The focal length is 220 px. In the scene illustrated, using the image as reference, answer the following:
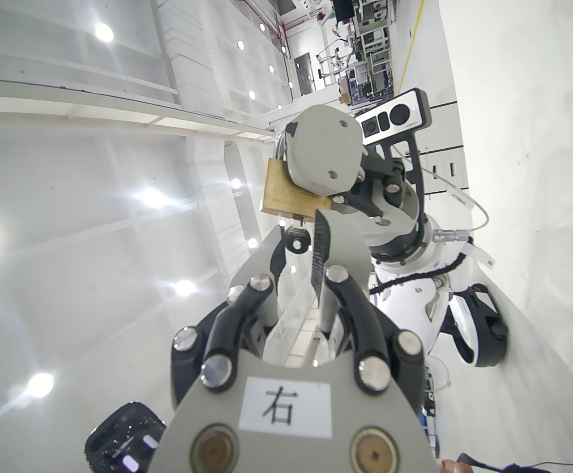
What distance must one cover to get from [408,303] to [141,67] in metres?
4.635

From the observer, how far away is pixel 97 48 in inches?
100.76

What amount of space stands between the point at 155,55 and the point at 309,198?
485.3 centimetres

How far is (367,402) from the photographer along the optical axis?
0.061 m

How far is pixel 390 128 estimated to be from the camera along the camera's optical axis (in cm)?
22.0

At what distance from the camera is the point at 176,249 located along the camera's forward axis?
131.43 inches

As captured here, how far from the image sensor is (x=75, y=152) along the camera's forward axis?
2343 millimetres

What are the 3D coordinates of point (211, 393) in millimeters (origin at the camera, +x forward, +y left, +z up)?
(63, 24, -53)

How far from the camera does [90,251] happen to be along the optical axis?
2351 millimetres

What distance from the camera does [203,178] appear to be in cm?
375.1

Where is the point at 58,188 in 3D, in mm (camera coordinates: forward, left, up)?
(2136, 2507, 349)

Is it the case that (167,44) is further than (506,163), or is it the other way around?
(167,44)

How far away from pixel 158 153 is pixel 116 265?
1743mm

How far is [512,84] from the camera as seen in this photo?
0.846 feet

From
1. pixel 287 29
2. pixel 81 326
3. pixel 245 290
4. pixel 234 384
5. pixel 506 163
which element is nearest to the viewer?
pixel 234 384

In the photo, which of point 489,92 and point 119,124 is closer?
point 489,92

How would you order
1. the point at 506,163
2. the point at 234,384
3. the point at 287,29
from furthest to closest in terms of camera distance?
the point at 287,29
the point at 506,163
the point at 234,384

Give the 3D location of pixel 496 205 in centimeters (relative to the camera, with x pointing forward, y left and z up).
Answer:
(36.6, -36.6, 2.8)

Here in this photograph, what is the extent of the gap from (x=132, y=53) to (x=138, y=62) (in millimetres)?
130

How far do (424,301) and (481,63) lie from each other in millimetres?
389

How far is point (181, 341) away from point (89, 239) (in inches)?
127.82

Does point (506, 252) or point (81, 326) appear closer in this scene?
point (506, 252)

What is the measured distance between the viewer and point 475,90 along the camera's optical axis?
0.363 metres
